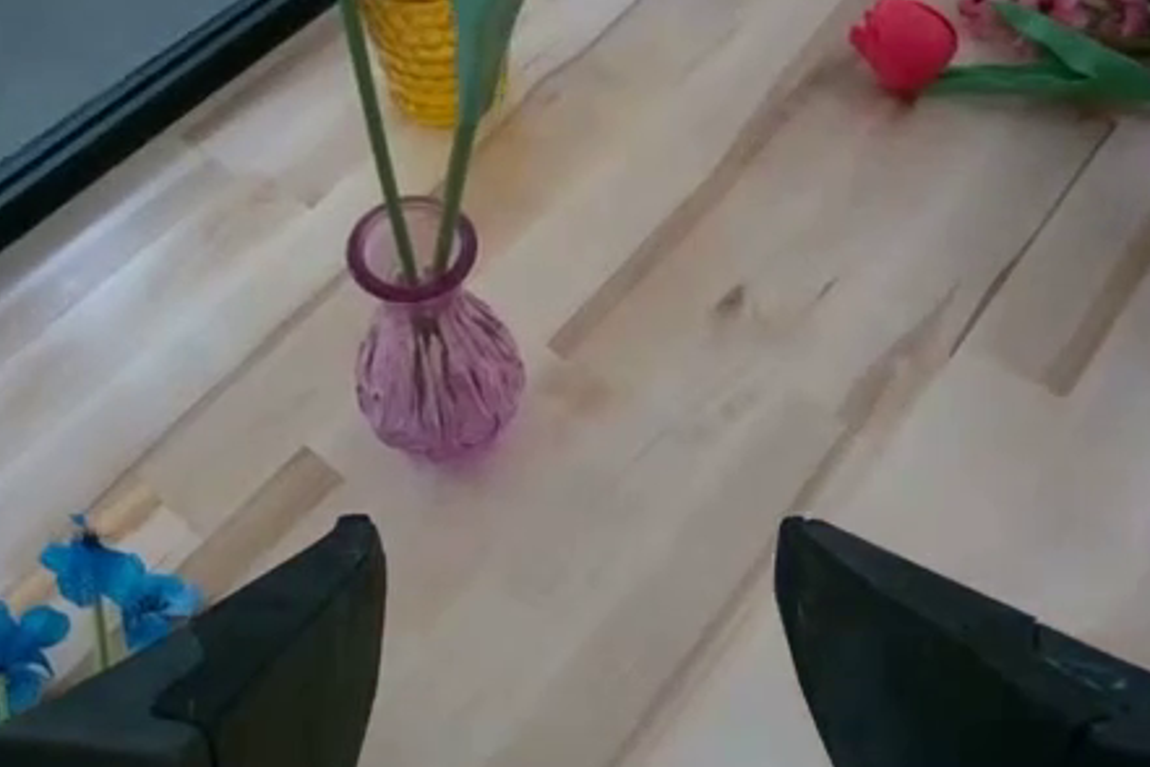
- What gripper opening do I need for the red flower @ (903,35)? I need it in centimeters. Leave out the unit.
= 4.4
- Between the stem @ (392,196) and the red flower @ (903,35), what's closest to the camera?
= stem
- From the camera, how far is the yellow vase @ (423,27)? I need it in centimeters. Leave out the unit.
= 36.3
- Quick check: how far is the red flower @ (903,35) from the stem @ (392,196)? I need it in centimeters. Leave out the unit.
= 28.7
